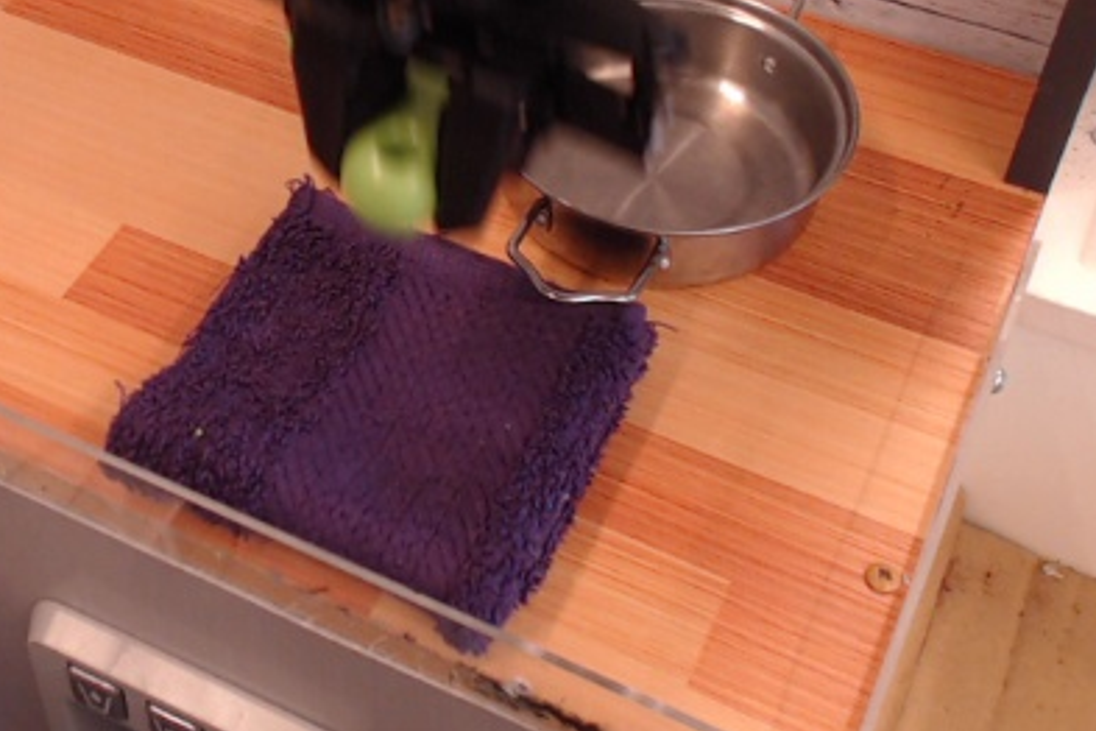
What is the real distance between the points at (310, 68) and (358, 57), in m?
0.014
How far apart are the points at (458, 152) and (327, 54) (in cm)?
3.4
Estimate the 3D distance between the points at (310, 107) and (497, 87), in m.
0.052
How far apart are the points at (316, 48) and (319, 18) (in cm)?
0.9
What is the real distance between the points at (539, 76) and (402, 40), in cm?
3.4
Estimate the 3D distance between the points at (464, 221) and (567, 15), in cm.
6.3
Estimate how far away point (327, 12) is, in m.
0.347
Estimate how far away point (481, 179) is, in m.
0.355
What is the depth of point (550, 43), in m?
0.335
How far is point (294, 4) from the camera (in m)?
0.350
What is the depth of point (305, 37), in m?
0.355
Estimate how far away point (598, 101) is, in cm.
33.5
